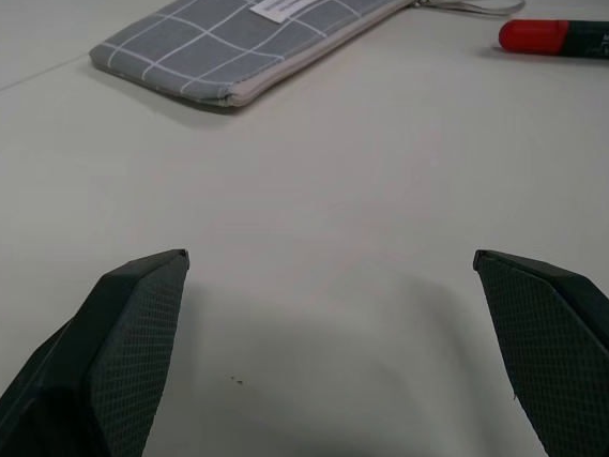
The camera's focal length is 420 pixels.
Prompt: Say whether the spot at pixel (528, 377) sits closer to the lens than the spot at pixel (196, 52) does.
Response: yes

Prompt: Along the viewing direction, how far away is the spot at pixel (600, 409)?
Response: 62mm

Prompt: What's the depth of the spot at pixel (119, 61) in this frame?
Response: 244mm

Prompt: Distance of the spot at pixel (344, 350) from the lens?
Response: 114mm

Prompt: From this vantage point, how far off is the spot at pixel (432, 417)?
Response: 100mm

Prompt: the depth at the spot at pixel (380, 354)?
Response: 112mm

